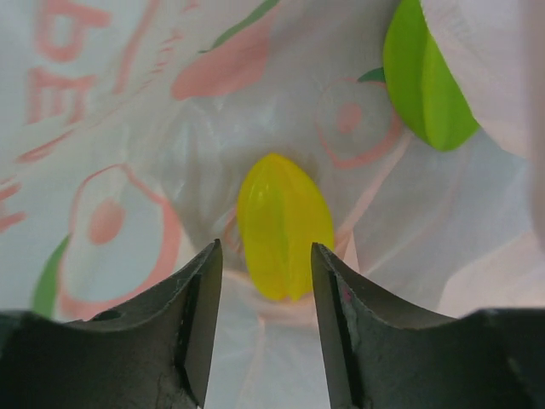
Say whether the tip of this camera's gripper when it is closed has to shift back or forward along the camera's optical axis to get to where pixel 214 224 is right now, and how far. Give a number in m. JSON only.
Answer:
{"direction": "forward", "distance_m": 0.085}

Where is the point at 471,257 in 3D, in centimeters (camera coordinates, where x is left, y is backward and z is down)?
(-17.8, -29.4, 4.7)

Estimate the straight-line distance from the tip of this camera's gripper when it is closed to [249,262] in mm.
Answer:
63

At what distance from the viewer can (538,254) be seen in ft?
1.002

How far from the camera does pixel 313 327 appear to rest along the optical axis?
0.962 ft

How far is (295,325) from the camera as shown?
11.29 inches

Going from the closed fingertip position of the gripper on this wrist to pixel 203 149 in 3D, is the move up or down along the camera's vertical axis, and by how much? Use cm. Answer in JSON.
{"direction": "up", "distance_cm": 5.6}

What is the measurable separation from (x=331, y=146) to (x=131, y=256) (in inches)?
6.27

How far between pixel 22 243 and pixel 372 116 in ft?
0.806

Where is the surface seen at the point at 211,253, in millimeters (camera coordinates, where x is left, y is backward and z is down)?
(23, -129, 19)

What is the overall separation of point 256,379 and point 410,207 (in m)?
0.208

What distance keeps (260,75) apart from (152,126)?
7.2 centimetres

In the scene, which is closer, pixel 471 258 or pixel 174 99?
pixel 174 99

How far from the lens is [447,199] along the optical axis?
262 millimetres

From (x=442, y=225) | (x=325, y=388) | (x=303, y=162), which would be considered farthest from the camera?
(x=325, y=388)

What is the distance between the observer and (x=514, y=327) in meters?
0.033

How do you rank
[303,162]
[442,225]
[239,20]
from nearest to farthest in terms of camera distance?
[239,20] → [303,162] → [442,225]

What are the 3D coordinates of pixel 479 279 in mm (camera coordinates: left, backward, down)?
(-187, -297, 66)

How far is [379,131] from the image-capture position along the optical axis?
8.98 inches

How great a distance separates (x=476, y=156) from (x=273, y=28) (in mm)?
178

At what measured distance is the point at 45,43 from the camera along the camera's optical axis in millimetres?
174

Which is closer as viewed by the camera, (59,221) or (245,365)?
(59,221)

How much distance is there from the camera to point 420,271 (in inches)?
11.36

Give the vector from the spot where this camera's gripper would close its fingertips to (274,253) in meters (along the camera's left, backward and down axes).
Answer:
(-0.004, -0.051, 0.008)

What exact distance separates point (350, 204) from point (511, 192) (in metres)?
0.141

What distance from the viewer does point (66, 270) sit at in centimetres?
22.9

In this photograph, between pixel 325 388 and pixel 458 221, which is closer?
pixel 458 221
